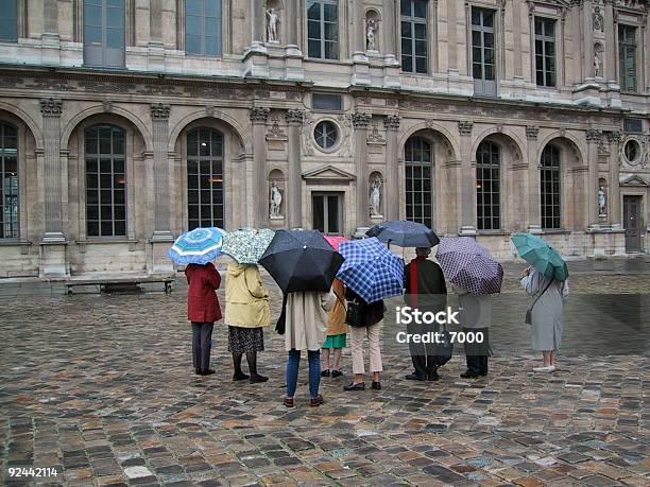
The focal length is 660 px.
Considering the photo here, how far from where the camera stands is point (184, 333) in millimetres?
11070

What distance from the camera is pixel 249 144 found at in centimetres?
2336

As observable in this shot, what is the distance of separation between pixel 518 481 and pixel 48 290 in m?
16.6

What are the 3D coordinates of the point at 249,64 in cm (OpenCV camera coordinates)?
(-263, -622, 2302)

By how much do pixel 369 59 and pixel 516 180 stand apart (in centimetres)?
852

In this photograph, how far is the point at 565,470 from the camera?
4664 millimetres

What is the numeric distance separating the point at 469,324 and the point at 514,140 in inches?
859

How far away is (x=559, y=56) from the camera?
96.8 ft

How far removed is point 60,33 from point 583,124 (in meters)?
21.6

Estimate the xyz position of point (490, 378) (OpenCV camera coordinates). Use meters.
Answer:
(1.90, 1.55, 7.66)

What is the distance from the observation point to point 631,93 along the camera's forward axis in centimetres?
3131

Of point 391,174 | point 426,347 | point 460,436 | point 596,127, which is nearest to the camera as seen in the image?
point 460,436

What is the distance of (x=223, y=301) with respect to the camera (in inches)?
612

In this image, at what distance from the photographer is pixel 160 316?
13148 millimetres

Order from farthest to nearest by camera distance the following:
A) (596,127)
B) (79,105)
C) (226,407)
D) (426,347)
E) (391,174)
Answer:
(596,127) → (391,174) → (79,105) → (426,347) → (226,407)

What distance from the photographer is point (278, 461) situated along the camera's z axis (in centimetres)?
495

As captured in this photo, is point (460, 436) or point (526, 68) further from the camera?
point (526, 68)

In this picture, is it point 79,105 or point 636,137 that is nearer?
point 79,105

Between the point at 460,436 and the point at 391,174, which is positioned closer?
the point at 460,436

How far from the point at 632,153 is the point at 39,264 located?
86.3 feet

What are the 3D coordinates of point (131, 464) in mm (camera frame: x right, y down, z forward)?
(-1424, 1623, 4883)

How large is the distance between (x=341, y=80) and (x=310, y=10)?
284cm

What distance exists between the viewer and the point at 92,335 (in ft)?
35.6
